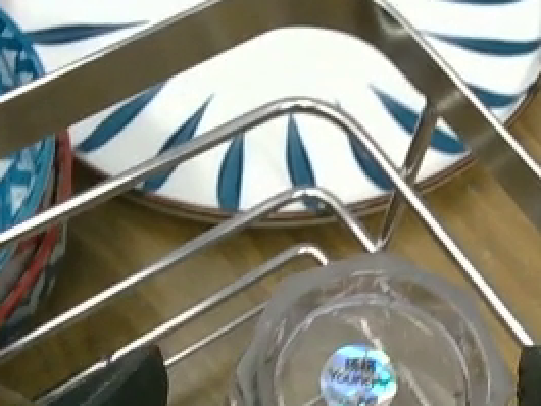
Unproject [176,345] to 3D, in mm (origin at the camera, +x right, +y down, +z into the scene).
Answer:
(-28, 43, 243)

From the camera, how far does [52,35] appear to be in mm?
294

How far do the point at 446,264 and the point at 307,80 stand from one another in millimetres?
81

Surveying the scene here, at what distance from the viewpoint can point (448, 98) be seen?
0.15 m

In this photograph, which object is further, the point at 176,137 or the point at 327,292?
the point at 176,137

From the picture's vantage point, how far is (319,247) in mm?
252

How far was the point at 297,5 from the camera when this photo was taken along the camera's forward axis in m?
0.16

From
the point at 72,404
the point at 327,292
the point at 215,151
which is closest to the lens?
the point at 72,404

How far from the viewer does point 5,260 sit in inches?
7.21

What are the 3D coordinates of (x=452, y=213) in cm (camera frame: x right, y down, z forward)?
(6.0, 0.3, 25.9)

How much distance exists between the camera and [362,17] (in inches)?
6.29

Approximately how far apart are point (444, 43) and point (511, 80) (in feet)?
0.09

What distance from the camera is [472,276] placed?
0.16 metres

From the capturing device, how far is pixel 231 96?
0.914 feet

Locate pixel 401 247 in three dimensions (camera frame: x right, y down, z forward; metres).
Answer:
(0.042, 0.014, 0.253)

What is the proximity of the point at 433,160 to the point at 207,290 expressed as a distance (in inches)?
3.27

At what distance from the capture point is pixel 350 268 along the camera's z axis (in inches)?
5.52

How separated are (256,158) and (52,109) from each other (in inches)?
4.58

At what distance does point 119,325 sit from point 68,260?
0.03 meters

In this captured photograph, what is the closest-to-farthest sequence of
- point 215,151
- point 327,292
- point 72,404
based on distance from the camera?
point 72,404 → point 327,292 → point 215,151

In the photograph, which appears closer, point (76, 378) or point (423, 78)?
point (423, 78)

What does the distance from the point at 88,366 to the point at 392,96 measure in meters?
0.13

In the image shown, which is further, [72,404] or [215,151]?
[215,151]
